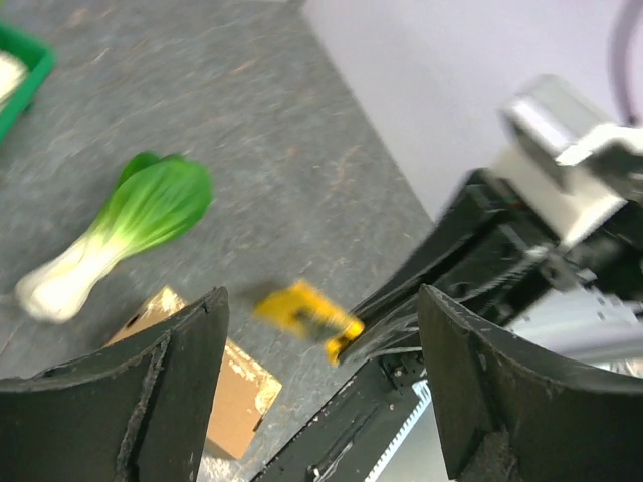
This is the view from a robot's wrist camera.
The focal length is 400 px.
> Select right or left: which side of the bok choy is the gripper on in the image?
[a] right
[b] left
a
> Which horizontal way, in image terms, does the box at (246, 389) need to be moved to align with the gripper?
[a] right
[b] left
a
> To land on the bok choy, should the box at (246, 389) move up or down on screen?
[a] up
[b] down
a
